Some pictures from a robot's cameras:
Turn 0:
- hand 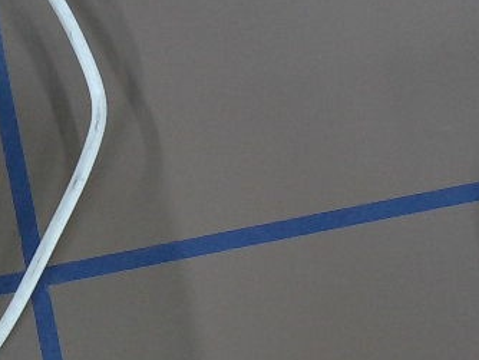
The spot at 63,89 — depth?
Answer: roughly 36 cm
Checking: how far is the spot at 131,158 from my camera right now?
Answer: roughly 36 cm
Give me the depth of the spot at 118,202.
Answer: roughly 35 cm
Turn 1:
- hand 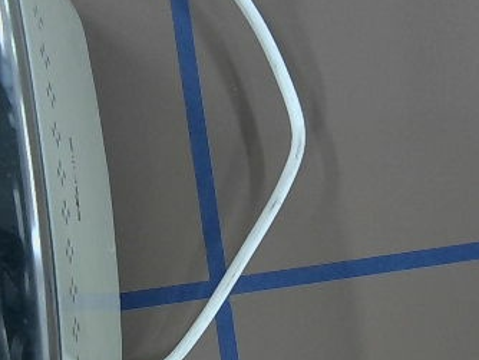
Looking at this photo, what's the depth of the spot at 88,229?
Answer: roughly 27 cm
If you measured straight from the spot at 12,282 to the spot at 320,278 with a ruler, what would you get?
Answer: roughly 22 cm
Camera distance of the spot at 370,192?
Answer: roughly 38 cm
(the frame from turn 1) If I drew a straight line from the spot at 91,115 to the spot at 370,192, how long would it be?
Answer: roughly 16 cm
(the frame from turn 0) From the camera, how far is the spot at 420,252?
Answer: roughly 36 cm
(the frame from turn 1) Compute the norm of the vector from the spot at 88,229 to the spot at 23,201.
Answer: roughly 8 cm
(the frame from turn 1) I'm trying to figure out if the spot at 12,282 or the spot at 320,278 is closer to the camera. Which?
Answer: the spot at 12,282
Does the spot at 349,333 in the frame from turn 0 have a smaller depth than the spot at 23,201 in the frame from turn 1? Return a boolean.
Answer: false
